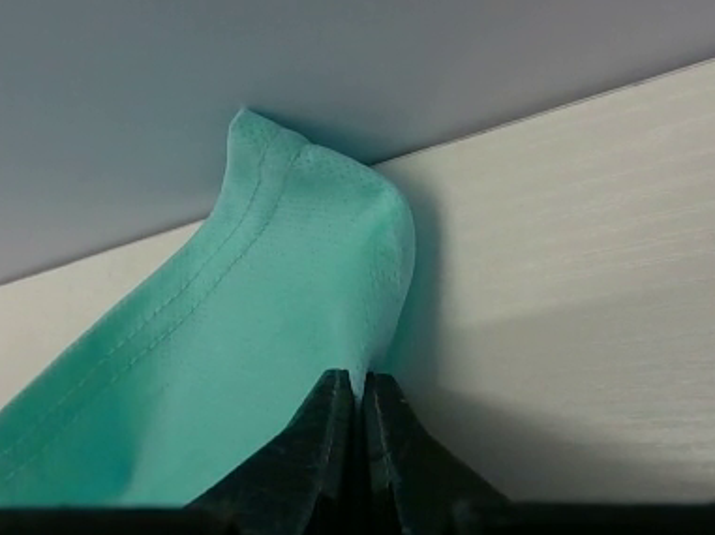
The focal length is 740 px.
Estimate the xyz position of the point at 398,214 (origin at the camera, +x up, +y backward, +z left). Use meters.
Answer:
(0.010, -0.149, -0.008)

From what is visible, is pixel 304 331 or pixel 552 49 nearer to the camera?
pixel 552 49

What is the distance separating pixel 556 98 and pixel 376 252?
46mm

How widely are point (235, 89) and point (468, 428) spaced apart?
0.255 ft

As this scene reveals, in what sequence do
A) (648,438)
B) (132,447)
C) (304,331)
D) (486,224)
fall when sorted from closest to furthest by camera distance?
(648,438)
(486,224)
(304,331)
(132,447)

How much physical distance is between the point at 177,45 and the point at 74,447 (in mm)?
130

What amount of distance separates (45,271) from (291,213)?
13.5 centimetres

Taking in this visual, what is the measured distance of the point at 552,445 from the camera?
4.80 inches

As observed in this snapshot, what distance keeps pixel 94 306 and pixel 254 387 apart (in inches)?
3.20

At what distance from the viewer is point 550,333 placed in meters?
0.127

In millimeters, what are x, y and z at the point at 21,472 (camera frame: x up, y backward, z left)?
(-61, -218, 100)

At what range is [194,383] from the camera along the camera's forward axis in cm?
18.9

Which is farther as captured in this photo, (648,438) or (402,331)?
(402,331)

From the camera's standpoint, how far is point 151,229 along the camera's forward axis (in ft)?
0.703

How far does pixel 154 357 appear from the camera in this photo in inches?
7.80

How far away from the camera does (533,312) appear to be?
0.131 meters

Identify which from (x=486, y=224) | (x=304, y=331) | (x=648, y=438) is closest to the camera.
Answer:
(x=648, y=438)

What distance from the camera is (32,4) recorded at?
0.123 metres

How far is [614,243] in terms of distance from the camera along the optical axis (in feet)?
0.408

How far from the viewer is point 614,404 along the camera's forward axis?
117 mm

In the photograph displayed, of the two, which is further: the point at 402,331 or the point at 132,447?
the point at 132,447

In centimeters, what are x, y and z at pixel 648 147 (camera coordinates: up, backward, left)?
(2.0, -12.5, -4.9)
